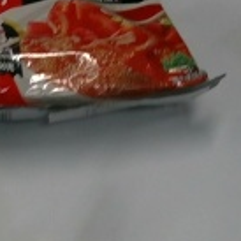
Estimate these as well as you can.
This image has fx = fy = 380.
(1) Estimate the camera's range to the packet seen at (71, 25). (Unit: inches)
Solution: It's roughly 9.3 in from the lens.
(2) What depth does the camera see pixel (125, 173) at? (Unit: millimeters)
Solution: About 206 mm.
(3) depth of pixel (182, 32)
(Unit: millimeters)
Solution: 302 mm or so.
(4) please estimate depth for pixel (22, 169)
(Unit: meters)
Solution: It's 0.199 m away.
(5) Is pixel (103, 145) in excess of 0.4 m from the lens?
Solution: No
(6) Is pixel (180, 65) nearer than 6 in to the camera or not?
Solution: No
